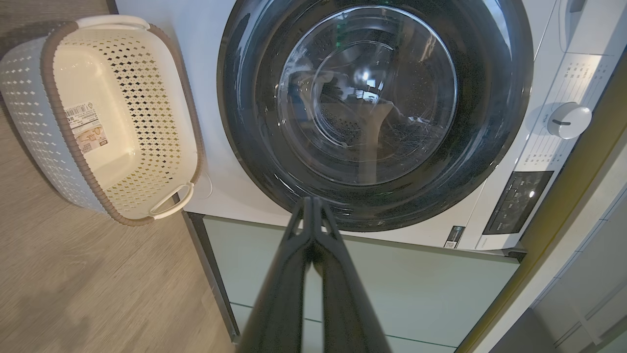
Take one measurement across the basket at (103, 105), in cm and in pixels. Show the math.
Actual size: about 28.8 cm
Edge pixels: (68, 22), (153, 220)
Size in the image = sqrt((153 - 68)^2 + (220 - 22)^2) = 215 px
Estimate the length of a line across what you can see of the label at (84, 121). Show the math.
Actual size: about 8.0 cm
Edge pixels: (77, 104), (95, 148)
Size in the image = sqrt((95 - 77)^2 + (148 - 104)^2) = 48 px
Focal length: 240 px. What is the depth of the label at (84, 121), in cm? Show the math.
Distance from the camera = focal length * actual size / size in the image = 240 * 8.0 / 48 = 40.0 cm
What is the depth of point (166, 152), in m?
0.503
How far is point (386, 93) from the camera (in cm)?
40.8
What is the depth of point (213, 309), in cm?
89.3
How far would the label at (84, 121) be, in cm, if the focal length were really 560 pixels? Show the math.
Distance from the camera = focal length * actual size / size in the image = 560 * 8.0 / 48 = 93.3 cm
